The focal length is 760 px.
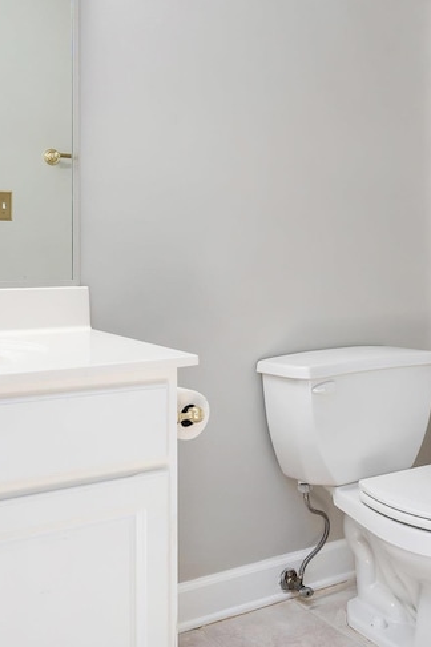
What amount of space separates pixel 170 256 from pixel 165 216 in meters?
0.10

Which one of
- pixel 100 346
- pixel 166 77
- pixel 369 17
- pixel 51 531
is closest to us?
pixel 51 531

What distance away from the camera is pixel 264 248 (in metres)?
2.12

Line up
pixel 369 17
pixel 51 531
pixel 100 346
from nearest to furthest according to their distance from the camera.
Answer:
1. pixel 51 531
2. pixel 100 346
3. pixel 369 17

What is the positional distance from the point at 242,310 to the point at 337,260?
37 cm

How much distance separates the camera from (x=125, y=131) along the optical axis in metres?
1.87

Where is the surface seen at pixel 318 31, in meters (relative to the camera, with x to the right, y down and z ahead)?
(0.30, -0.86, 2.17)

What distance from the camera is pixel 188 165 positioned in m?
1.97

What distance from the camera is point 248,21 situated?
2036 millimetres

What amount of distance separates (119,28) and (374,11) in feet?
2.90

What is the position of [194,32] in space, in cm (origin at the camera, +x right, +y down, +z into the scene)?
(-5, -76, 195)

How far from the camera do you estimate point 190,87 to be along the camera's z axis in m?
1.95

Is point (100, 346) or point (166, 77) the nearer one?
point (100, 346)

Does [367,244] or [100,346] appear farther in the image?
[367,244]

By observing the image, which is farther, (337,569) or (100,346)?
(337,569)

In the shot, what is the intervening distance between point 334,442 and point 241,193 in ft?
2.33

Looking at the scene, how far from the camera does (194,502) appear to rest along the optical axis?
2.07 metres

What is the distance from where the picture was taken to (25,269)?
176 centimetres

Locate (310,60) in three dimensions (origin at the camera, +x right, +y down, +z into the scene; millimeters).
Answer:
(277, -766, 2158)

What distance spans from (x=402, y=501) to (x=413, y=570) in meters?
0.15

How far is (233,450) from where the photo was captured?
2.12 metres

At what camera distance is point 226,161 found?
2.03 meters

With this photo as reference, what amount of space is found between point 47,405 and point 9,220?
0.65 m
